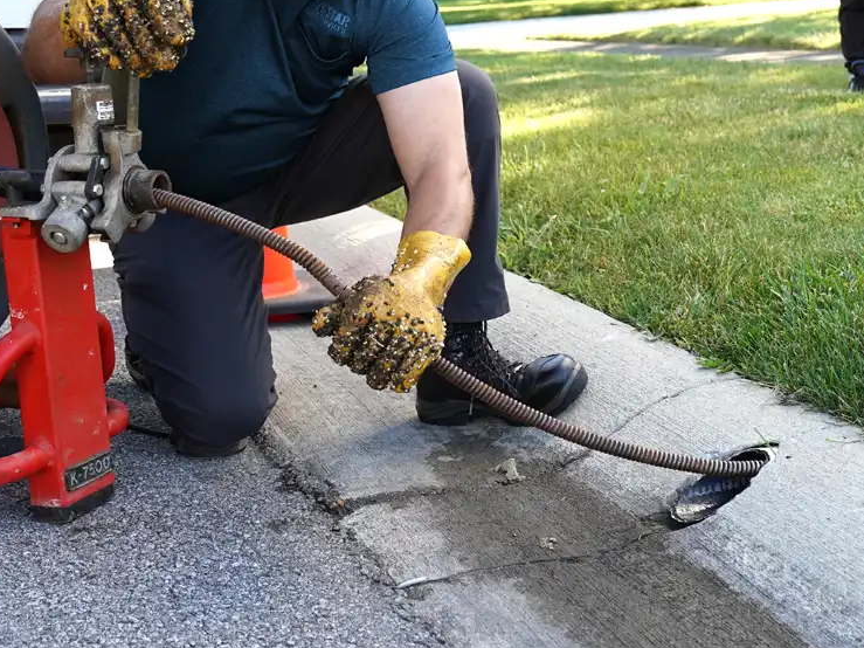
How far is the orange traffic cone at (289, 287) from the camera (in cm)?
356.6
